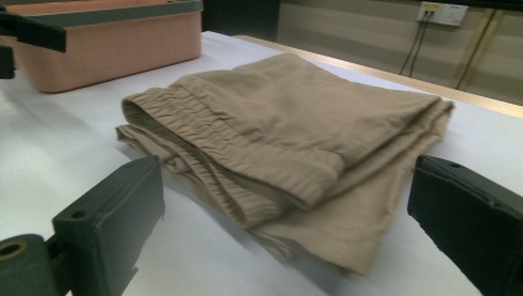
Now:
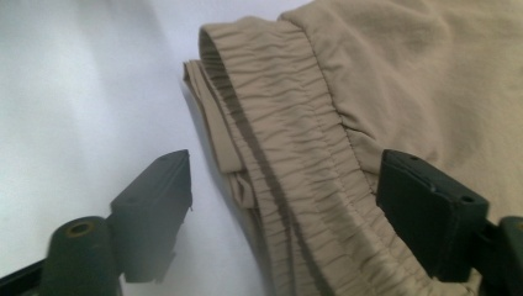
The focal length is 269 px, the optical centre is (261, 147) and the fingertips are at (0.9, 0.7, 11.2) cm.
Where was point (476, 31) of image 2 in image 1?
[280, 73]
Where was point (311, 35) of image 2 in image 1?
[186, 87]
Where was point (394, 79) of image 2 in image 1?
[246, 101]
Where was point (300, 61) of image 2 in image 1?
[184, 98]
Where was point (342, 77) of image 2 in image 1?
[210, 99]
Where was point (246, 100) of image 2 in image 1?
[159, 118]
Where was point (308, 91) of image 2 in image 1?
[195, 109]
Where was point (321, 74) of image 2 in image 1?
[198, 101]
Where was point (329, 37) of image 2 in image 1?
[196, 85]
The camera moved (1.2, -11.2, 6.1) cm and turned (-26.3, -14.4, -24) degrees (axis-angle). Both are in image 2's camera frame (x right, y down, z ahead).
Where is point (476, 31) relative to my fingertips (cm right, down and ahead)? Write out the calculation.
Match in image 1: (280, 73)
Lens distortion: small
Without the rotation = (280, 73) rotated by (26.3, 14.4, 24) degrees = (438, -63)
Disparity in y = -63 - 31 = -94 px
Pixels from centre = -63 - 147 = -210 px
Depth = (focal length · move down - pixels from centre · move ahead) / disparity = (269 · (-11.2) - (-210) · 6.1) / (-94) = (-3012.8 - (-1281)) / (-94) = -1731.8 / (-94) = 18.4 cm
Right of the camera ≈ 14.9 cm
Down from the camera ≈ -8.0 cm
From the fingertips = (right, down, depth) - fingertips = (14.9, -8.0, 18.4) - (0.9, 0.7, 11.2) = (14.0, -8.7, 7.2) cm
Between the fingers? no
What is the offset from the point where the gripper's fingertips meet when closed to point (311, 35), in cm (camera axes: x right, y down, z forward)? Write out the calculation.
Match in image 1: (186, 87)
Lens distortion: small
Without the rotation = (186, 87) rotated by (26.3, 14.4, 24) degrees = (312, -81)
Disparity in y = -81 - 35 = -116 px
Pixels from centre = -81 - 147 = -228 px
Depth = (focal length · move down - pixels from centre · move ahead) / disparity = (269 · (-11.2) - (-228) · 6.1) / (-116) = (-3012.8 - (-1390.8)) / (-116) = -1622 / (-116) = 14.0 cm
Right of the camera = (x - centre x) · depth / focal length = (311 - 261) · 14.0 / 269 = 2.6 cm
Down from the camera = (y - centre y) · depth / focal length = (35 - 147) · 14.0 / 269 = -5.8 cm
From the fingertips = (right, down, depth) - fingertips = (2.6, -5.8, 14.0) - (0.9, 0.7, 11.2) = (1.7, -6.5, 2.8) cm
Between the fingers? no
